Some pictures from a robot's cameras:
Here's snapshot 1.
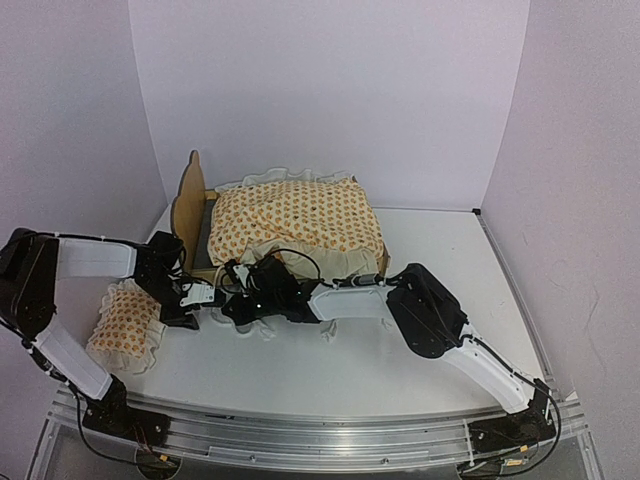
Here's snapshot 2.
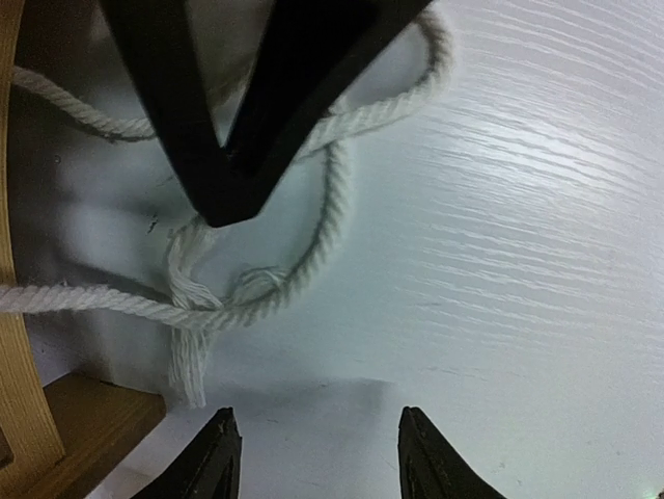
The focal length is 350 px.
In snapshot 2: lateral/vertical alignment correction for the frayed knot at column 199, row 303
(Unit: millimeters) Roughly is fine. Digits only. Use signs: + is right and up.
-43, 19
